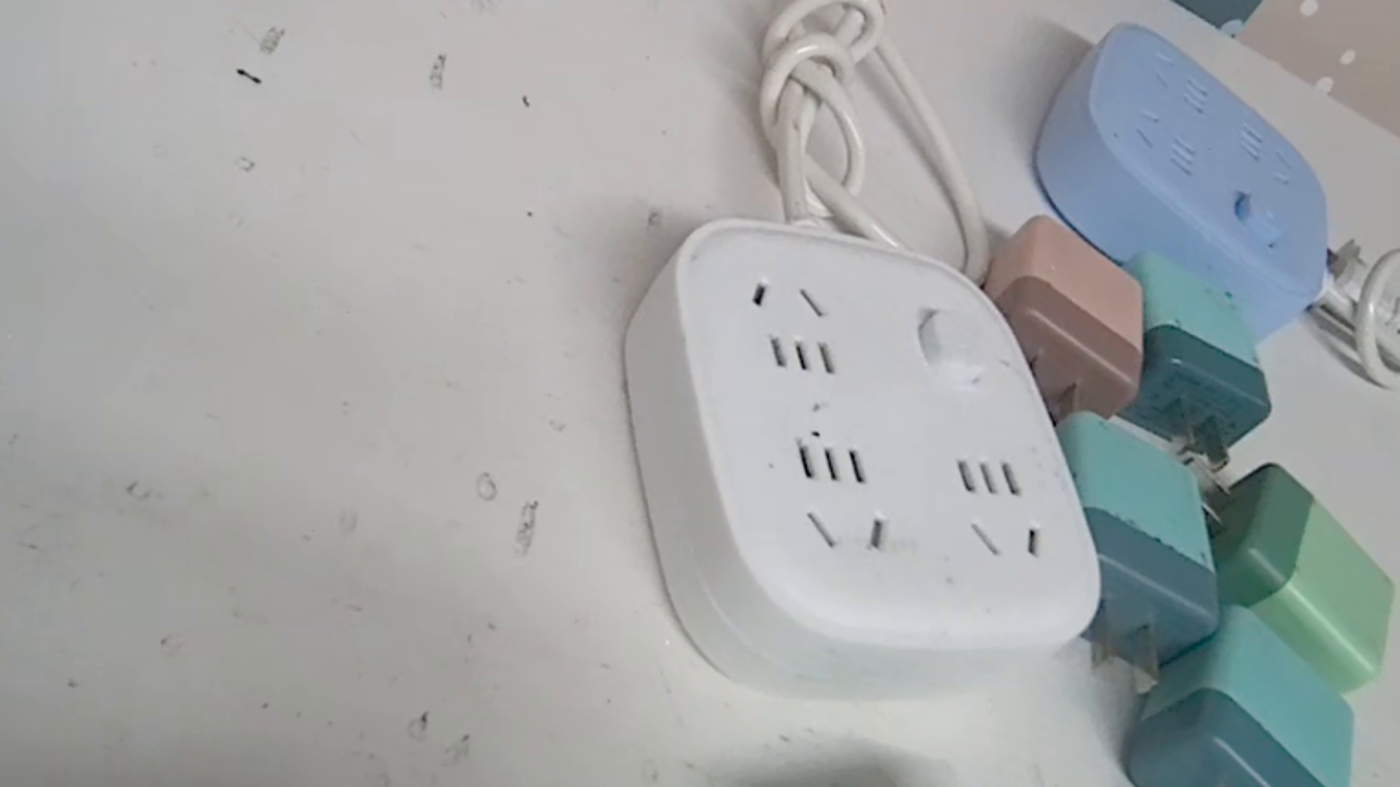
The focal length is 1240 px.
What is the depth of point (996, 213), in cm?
39.1
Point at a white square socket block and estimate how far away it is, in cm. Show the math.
Pixel: (853, 474)
Edges: (801, 227), (908, 695)
Size in pixels = √((908 − 801)² + (695 − 227)²) = 480 px
Real size ≈ 9.9 cm
Depth = focal length × real size ÷ size in pixels = 1240 × 9.9 ÷ 480 = 25.6 cm
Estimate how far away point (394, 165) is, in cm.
28.2
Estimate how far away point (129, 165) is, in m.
0.249
